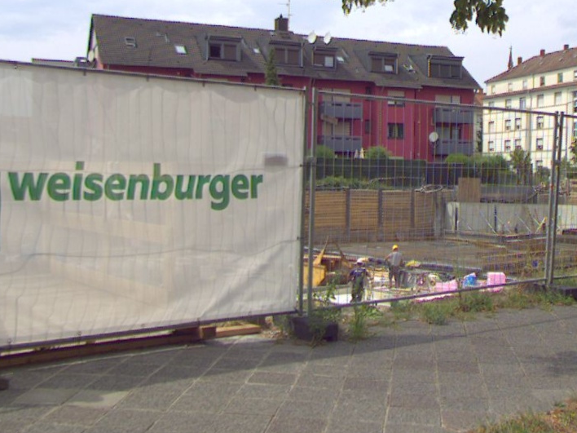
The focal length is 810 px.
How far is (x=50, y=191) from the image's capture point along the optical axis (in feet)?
18.0

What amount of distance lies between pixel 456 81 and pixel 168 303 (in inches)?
2746

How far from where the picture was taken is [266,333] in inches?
888

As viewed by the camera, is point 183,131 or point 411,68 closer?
point 183,131

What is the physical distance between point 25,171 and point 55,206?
0.30 metres

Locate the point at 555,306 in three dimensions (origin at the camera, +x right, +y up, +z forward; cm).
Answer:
(265, -85, 789)

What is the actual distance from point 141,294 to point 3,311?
0.95 m

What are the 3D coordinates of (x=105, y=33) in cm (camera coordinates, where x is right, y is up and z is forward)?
(-1420, 1382, 6384)

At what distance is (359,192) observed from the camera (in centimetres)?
5277

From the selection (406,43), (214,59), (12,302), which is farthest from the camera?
(406,43)

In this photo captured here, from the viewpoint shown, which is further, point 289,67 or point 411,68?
point 411,68

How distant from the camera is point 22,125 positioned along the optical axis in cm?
530

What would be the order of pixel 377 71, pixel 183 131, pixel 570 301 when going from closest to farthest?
pixel 183 131 < pixel 570 301 < pixel 377 71

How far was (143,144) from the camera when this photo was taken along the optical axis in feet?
19.1

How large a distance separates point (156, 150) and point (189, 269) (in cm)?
90

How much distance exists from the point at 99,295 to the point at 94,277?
0.13 m

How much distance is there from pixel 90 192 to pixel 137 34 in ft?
202

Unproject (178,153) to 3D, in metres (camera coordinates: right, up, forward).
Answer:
(-0.80, 0.44, 6.00)

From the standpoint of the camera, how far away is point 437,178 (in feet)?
197

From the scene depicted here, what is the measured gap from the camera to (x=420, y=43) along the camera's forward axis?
252 feet

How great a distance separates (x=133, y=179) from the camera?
5.81 m

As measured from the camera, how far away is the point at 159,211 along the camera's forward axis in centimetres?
597

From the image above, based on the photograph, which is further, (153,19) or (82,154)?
(153,19)
